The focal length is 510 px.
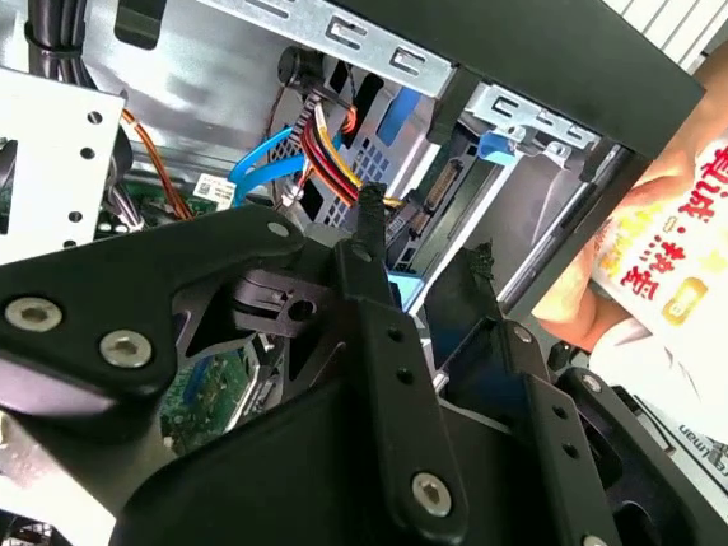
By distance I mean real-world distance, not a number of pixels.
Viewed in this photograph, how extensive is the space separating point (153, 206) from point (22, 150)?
13.1 cm

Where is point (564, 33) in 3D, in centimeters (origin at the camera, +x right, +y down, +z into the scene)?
(6.5, -7.8, 16.2)

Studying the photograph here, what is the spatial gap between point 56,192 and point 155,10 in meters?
0.056

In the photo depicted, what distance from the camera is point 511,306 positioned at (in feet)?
0.879

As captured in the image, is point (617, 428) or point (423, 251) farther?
point (423, 251)

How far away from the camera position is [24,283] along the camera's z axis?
2.65 inches

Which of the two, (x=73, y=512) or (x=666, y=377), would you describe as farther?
(x=666, y=377)

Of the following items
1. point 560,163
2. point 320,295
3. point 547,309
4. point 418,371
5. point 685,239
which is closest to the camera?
point 418,371

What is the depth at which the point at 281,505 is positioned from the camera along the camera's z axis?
6.1 cm

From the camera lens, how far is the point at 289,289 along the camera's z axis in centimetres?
10.3

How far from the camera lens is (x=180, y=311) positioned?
0.086 metres

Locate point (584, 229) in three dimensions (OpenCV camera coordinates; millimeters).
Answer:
(108, -21, 245)

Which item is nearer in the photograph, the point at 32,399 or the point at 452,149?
the point at 32,399

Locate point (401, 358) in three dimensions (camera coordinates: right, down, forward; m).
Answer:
(0.006, 0.014, 0.084)

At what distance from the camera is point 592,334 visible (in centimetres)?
77.7

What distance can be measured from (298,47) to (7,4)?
131 millimetres

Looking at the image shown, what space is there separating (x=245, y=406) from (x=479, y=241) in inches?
8.09

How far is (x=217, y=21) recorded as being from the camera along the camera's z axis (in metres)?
0.274

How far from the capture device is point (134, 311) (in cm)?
7.2

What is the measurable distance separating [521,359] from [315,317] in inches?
1.83

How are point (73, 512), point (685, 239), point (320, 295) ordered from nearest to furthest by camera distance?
point (73, 512)
point (320, 295)
point (685, 239)

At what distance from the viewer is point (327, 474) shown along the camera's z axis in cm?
6.7

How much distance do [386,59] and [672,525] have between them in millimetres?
129
